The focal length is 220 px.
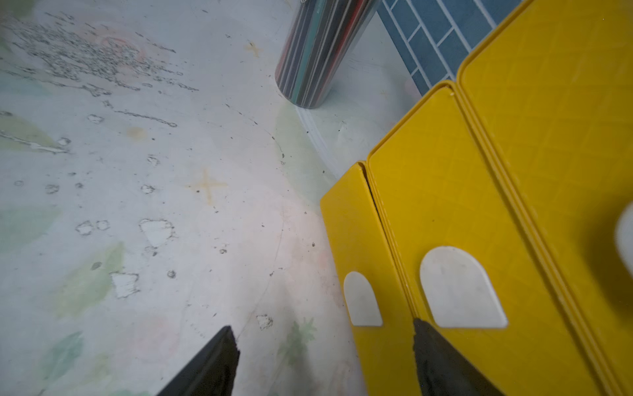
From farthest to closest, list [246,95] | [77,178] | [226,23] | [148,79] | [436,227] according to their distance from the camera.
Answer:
[226,23] → [246,95] → [148,79] → [77,178] → [436,227]

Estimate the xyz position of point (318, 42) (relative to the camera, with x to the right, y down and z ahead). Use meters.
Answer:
(-0.001, -0.145, 0.213)

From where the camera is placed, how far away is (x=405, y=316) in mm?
141

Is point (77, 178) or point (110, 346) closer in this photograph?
point (110, 346)

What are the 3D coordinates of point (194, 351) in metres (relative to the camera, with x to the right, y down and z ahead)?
(-0.084, 0.090, 0.147)

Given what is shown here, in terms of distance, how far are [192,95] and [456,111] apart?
0.226 m

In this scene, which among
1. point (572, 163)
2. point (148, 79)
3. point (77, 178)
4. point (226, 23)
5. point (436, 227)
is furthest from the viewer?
point (226, 23)

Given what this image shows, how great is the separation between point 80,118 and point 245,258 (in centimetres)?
15.7

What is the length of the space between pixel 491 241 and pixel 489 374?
2.32 inches

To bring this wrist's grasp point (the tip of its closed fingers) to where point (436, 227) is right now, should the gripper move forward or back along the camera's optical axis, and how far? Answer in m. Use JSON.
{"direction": "forward", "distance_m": 0.029}

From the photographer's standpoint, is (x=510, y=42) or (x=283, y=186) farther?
(x=283, y=186)

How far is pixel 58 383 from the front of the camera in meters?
0.118

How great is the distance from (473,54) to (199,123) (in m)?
0.214

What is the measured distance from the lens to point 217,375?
79mm

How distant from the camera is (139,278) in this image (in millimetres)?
149

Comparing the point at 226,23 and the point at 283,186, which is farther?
the point at 226,23

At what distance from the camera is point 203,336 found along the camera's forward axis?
152 mm

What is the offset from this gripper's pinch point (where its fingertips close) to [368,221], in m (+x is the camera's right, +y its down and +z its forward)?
(0.031, -0.040, 0.070)

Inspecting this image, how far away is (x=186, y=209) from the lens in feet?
0.581

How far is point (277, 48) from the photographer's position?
0.304m

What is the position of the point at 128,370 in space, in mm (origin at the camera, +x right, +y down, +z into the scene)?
(-113, 91, 131)

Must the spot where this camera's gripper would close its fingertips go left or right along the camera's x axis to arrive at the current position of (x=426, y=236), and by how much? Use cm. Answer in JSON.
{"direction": "right", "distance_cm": 5.7}

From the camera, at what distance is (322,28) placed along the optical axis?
20.3 centimetres

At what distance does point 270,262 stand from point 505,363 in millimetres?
158

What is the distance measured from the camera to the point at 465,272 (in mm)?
111

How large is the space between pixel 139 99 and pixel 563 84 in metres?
0.271

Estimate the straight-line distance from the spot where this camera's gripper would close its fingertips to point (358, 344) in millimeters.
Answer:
109
